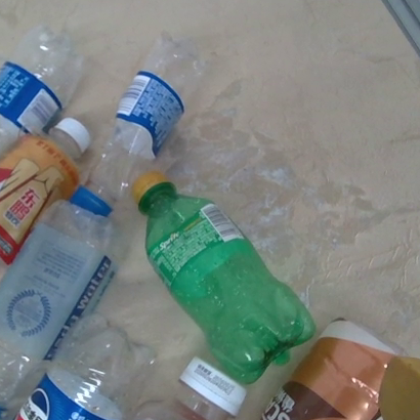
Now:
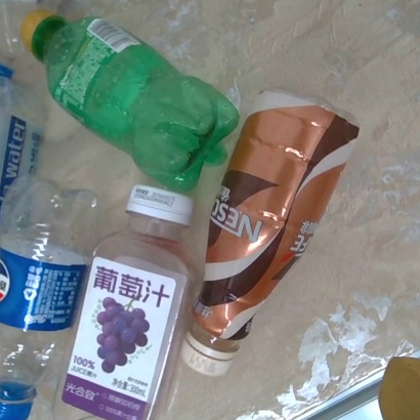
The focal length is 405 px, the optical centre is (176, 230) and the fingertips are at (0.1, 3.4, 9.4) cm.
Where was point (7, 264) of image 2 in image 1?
[50, 400]
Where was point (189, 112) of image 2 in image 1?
[277, 318]
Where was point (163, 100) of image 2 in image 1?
[256, 300]
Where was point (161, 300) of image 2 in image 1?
out of view
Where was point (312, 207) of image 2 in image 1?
out of view
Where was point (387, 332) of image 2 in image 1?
out of view
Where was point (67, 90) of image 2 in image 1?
[165, 254]
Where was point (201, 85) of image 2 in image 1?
[292, 297]
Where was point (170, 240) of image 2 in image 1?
out of view
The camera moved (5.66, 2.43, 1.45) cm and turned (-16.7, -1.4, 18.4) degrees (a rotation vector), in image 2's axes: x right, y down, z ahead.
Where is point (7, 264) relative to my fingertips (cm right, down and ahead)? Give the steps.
In image 1: (50, 400)
Lens distortion: small
Without the rotation = (50, 400) rotated by (16.7, 1.4, -18.4) degrees = (107, 300)
Parallax in x = 107 - 7 = 100 px
Pixels from centre = 107 - 176 = -69 px
Depth = (focal length * move right - pixels from centre * move ahead) / parallax = (405 * 5.66 - (-69) * 1.45) / 100 = (2292.3 - (-100.05)) / 100 = 2392.35 / 100 = 23.9 cm
Right of the camera = (x - centre x) * depth / focal length = (7 - 176) * 23.9 / 405 = -10.0 cm
Down from the camera = (y - centre y) * depth / focal length = (264 - 230) * 23.9 / 405 = 2.0 cm
Offset = (right, down, depth) - fingertips = (-10.0, 2.0, 23.9) - (0.1, 3.4, 9.4) = (-10.1, -1.4, 14.5) cm
Would closing now pinch that exact spot? no
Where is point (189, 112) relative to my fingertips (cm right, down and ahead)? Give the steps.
In image 1: (277, 318)
Lens distortion: small
Without the rotation = (277, 318) rotated by (16.7, 1.4, -18.4) degrees = (290, 163)
Parallax in x = 290 - 189 = 101 px
Pixels from centre = 290 - 176 = 114 px
Depth = (focal length * move right - pixels from centre * move ahead) / parallax = (405 * 5.66 - 114 * 1.45) / 101 = (2292.3 - 165.3) / 101 = 2127 / 101 = 21.1 cm
Right of the camera = (x - centre x) * depth / focal length = (189 - 176) * 21.1 / 405 = 0.7 cm
Down from the camera = (y - centre y) * depth / focal length = (112 - 230) * 21.1 / 405 = -6.1 cm
Offset = (right, down, depth) - fingertips = (0.7, -6.1, 21.1) - (0.1, 3.4, 9.4) = (0.6, -9.5, 11.7) cm
Would closing now pinch that exact spot? no
